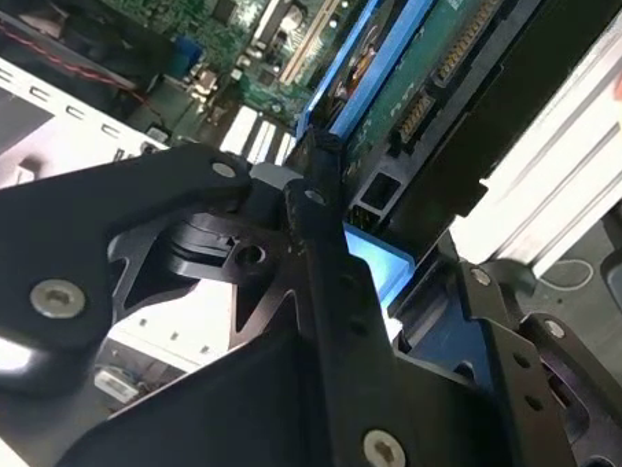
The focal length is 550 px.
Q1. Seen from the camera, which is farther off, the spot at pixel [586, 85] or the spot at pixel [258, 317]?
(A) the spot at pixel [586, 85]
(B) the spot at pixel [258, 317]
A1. A

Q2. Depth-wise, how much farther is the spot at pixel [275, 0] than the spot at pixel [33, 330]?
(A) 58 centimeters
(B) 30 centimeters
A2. B

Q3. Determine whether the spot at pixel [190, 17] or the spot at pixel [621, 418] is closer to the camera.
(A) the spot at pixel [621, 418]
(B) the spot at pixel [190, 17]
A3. A

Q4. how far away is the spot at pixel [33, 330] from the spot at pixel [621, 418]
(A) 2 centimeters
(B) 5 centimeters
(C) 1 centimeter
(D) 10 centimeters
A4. D

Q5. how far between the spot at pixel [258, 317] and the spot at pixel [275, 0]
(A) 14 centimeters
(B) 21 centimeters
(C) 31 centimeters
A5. C

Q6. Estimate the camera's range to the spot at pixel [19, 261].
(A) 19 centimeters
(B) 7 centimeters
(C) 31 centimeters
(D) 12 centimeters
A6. B

